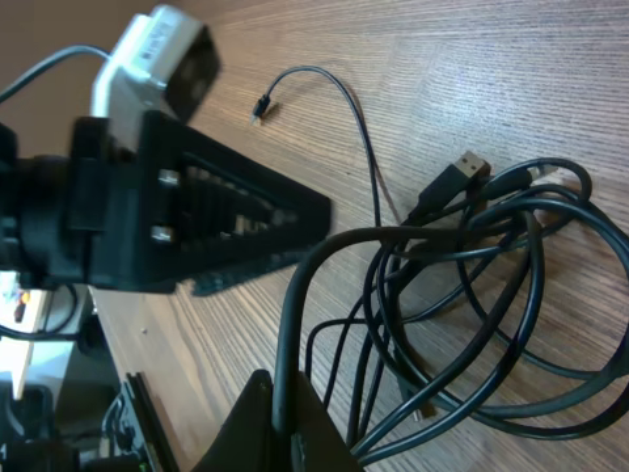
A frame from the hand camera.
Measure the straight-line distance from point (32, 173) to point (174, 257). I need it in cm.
approximately 7.0 cm
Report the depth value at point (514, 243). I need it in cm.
approximately 19.8 cm
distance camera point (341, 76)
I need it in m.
approximately 0.335 m
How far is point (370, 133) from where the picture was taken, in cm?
approximately 30.3 cm
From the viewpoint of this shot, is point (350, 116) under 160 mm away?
no
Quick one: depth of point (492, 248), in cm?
approximately 20.1 cm
